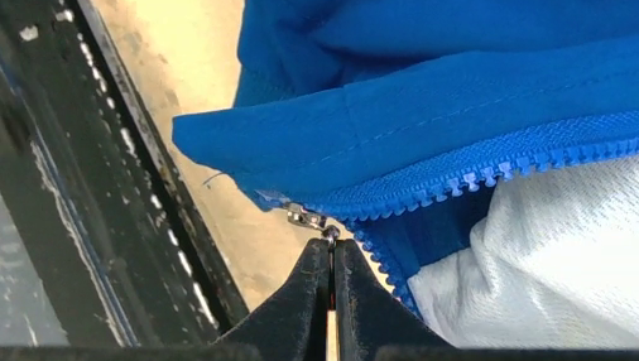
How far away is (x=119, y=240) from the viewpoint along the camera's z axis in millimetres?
305

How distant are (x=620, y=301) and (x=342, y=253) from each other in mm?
79

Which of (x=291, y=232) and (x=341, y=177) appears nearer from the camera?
(x=341, y=177)

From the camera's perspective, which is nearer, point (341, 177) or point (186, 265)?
point (341, 177)

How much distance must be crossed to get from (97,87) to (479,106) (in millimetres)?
230

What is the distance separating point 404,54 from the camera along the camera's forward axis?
0.589 feet

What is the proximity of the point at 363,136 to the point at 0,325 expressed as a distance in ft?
1.114

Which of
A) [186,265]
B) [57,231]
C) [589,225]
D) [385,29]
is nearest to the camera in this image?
[589,225]

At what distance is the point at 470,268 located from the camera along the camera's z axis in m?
0.174

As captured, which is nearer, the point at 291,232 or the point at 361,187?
the point at 361,187

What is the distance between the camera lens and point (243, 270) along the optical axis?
27.7 cm

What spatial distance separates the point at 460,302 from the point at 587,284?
0.138 feet

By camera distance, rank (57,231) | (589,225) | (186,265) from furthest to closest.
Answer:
(57,231) > (186,265) > (589,225)

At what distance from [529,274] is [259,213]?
14.3cm

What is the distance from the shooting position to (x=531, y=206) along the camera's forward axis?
0.515ft

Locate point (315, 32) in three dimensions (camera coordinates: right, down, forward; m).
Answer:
(-0.001, -0.051, 0.193)

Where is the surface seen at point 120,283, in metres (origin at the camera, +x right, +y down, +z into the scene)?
(-0.112, 0.058, 0.310)

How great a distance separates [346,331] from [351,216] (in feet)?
0.165

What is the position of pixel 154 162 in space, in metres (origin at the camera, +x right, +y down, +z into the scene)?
(-0.086, -0.009, 0.289)

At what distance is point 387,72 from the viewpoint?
18.9 centimetres

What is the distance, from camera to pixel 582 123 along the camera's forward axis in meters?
0.124

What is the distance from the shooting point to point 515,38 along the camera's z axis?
0.161m

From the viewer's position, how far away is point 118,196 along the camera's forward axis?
30.0cm
